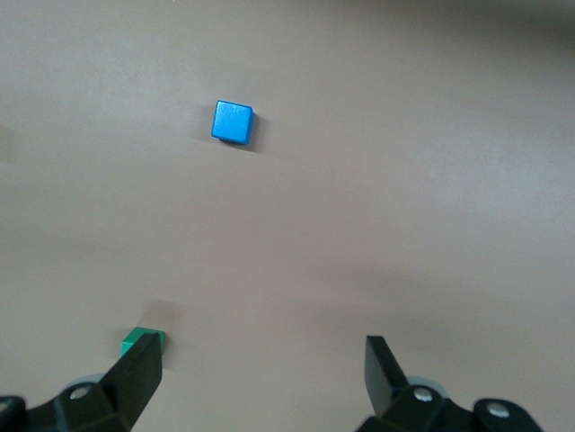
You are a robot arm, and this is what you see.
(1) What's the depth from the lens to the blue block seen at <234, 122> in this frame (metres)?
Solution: 0.487 metres
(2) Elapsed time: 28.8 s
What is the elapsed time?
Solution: 28.8 s
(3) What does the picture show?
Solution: A small blue cube and a partly hidden green object lie on a plain greyish surface, with two black gripper fingers at the bottom edge.
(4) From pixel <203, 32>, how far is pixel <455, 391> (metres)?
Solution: 0.715 metres
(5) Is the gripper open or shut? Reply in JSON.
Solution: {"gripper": "open"}
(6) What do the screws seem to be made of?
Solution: They seem to be made of metal.
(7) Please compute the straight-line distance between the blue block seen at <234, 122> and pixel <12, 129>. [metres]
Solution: 0.345 metres
